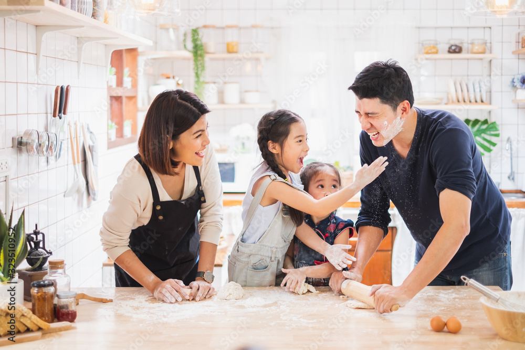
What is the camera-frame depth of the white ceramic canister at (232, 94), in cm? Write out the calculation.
Edges: (231, 82), (231, 104)
Actual span across the view ≈ 19.2 cm
Span in pixels = 104 - 82 = 22 px
Focal length ≈ 460 px
Distance from the camera = focal length × actual span / span in pixels = 460 × 19.2 / 22 = 401.5 cm
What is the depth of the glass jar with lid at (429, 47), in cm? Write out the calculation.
Edges: (421, 43), (437, 43)
Actual span across the view ≈ 13.5 cm
Span in pixels = 437 - 421 = 16 px
Distance from the camera = focal length × actual span / span in pixels = 460 × 13.5 / 16 = 388.1 cm
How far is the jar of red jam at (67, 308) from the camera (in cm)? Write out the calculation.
Edges: (66, 291), (66, 321)
Actual span across the view ≈ 8.6 cm
Span in pixels = 321 - 291 = 30 px
Distance from the camera = focal length × actual span / span in pixels = 460 × 8.6 / 30 = 131.9 cm
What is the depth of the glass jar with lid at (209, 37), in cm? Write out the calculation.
Edges: (208, 24), (209, 53)
Actual span across the view ≈ 25.7 cm
Span in pixels = √((209 - 208)² + (53 - 24)²) = 29 px
Distance from the camera = focal length × actual span / span in pixels = 460 × 25.7 / 29 = 407.7 cm
